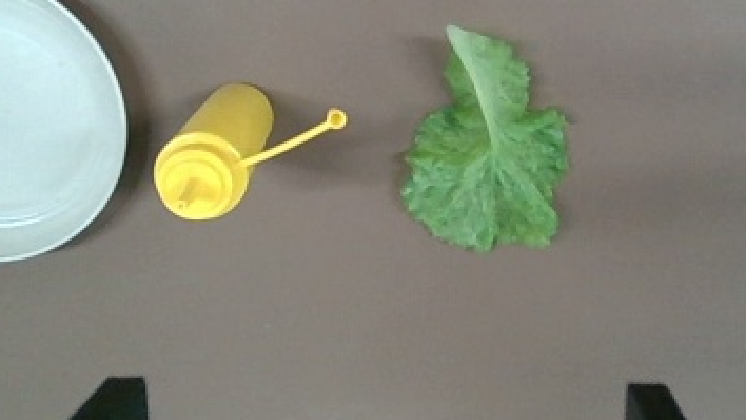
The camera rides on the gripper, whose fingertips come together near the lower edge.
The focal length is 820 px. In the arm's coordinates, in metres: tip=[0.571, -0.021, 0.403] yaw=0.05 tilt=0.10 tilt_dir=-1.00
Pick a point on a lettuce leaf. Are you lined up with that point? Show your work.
Lettuce leaf: at (487, 159)
Spot straight below the gripper: (395, 72)
Gap right in the image ≈ 0.061 m
Gap up in the image ≈ -0.057 m
Image right, in the arm's axes = (cos(yaw), sin(yaw)) = (cos(0.05), sin(0.05)) = (0.999, 0.050)
Image up, in the arm's axes = (-sin(yaw), cos(yaw)) = (-0.050, 0.999)
Move = gap right × image right + gap up × image up = 0.061 × (0.999, 0.050) + (-0.057) × (-0.050, 0.999) = (0.064, -0.054) m
Target = tip + move = (0.571, -0.021) + (0.064, -0.054) = (0.635, -0.075) m
Distance to move = √(0.064² + (-0.054)²) = 0.084 m
Lined up (within 0.02 m)? 0.084 ≥ 0.02, so no
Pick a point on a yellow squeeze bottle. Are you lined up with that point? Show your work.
Yellow squeeze bottle: at (201, 174)
Spot straight below the gripper: (395, 72)
Gap right in the image ≈ -0.098 m
Gap up in the image ≈ -0.024 m
Image right, in the arm's axes = (cos(yaw), sin(yaw)) = (cos(0.05), sin(0.05)) = (0.999, 0.050)
Image up, in the arm's axes = (-sin(yaw), cos(yaw)) = (-0.050, 0.999)
Move = gap right × image right + gap up × image up = -0.098 × (0.999, 0.050) + (-0.024) × (-0.050, 0.999) = (-0.097, -0.029) m
Target = tip + move = (0.571, -0.021) + (-0.097, -0.029) = (0.474, -0.050) m
Distance to move = √((-0.097)² + (-0.029)²) = 0.101 m
Lined up (within 0.02 m)? 0.101 ≥ 0.02, so no
